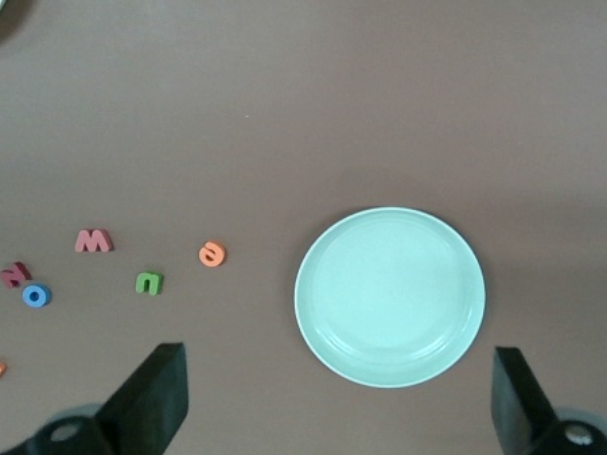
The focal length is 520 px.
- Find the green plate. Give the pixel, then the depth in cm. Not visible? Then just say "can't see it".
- [389, 298], 56.2 cm
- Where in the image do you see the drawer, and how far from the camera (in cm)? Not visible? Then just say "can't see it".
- can't see it
